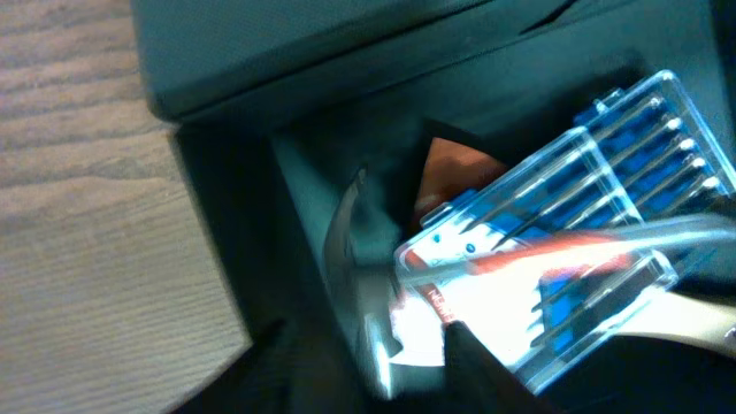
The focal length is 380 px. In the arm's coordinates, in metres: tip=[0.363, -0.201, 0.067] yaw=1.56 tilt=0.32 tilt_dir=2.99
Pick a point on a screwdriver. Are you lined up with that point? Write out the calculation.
Screwdriver: at (652, 102)
Going straight down, the gripper lands at: (361, 264)
Error right in the picture ≈ 0.113 m
Error up in the picture ≈ 0.067 m
Picture right, in the arm's axes = (cos(yaw), sin(yaw)) = (cos(1.56), sin(1.56)) = (0.011, 1.000)
Picture up, in the arm's axes = (-sin(yaw), cos(yaw)) = (-1.000, 0.011)
Move = error right × picture right + error up × picture up = 0.113 × (0.011, 1.000) + 0.067 × (-1.000, 0.011) = (-0.066, 0.114) m
Goal = tip + move = (0.363, -0.201) + (-0.066, 0.114) = (0.297, -0.087) m
Length of the move = √((-0.066)² + 0.114²) = 0.132 m
Lined up (within 0.02 m)? 0.132 ≥ 0.02, so no
